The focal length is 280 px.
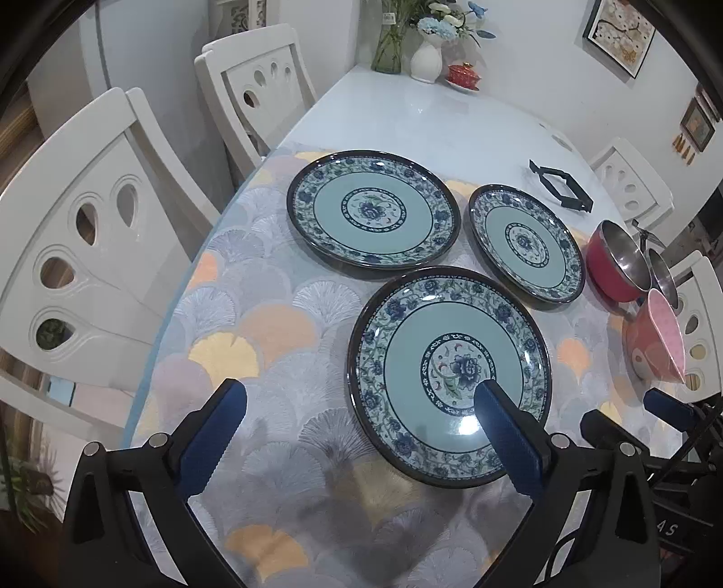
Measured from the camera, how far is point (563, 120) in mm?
630

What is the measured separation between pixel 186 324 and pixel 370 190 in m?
0.225

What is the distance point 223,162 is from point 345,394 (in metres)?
1.221

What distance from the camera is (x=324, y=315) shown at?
0.211 metres

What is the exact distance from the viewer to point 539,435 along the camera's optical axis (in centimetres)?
6.5

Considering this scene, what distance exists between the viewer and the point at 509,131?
508mm

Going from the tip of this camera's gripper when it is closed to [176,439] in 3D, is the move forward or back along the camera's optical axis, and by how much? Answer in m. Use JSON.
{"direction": "back", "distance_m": 0.067}

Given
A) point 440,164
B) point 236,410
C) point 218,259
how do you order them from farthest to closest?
point 440,164 → point 218,259 → point 236,410

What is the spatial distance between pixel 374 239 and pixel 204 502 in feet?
0.852

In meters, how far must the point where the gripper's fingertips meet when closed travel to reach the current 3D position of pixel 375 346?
0.067

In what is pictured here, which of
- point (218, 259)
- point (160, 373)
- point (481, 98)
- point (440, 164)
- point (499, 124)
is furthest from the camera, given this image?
point (481, 98)

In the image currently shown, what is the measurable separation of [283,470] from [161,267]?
289 mm

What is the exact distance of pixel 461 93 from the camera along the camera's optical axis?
2.006ft

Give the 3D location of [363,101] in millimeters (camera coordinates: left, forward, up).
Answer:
(-10, 458, 407)

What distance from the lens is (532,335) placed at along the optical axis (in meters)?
0.209

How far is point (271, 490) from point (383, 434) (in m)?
0.085

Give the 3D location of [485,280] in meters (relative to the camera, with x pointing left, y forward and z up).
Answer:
(-0.111, 0.225, 0.019)

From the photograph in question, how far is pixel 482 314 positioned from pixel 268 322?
17.7 cm

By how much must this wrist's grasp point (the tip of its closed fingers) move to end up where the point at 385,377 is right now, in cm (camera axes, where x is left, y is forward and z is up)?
(-1.9, 6.0, -1.8)

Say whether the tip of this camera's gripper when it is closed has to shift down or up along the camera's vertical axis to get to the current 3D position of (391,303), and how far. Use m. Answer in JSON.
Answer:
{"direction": "up", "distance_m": 0.033}

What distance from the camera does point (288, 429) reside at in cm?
16.8

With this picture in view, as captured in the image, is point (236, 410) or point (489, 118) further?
point (489, 118)

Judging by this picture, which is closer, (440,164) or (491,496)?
(491,496)

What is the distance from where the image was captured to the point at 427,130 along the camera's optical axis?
1.363 feet

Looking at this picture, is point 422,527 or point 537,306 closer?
point 422,527

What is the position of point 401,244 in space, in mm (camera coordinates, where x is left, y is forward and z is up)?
(-40, 253, 54)

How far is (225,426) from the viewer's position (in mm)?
87
